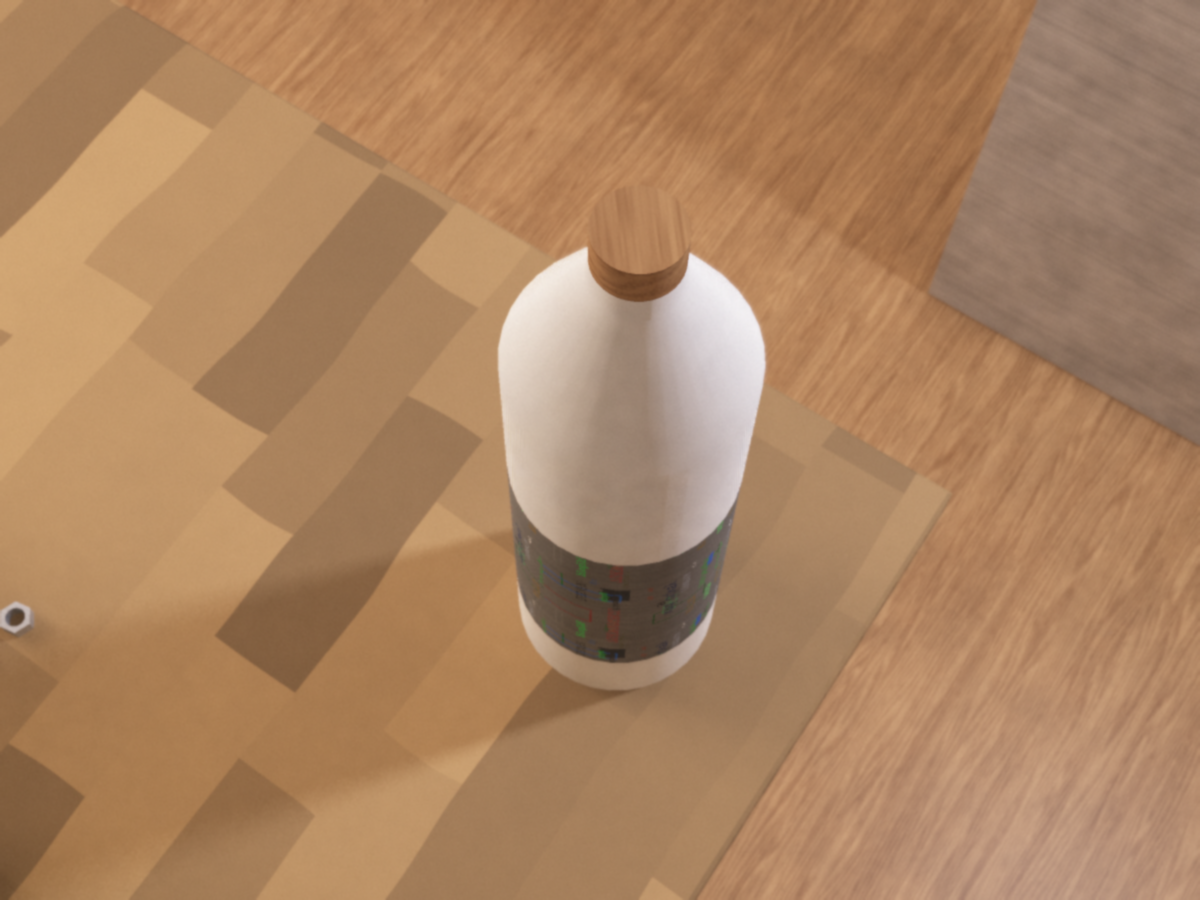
Measured point to point, the bottle at (x=626, y=442) and the nut at (x=10, y=613) are 14.3 inches apart.
Of the bottle at (x=626, y=442) and the nut at (x=10, y=613), the camera is closer to the bottle.
From the lens, the spot at pixel (x=661, y=620) is about 26.6 inches away.
A string stretched from the spot at pixel (x=608, y=599) to the spot at pixel (x=999, y=639) would measure 46.6 inches.
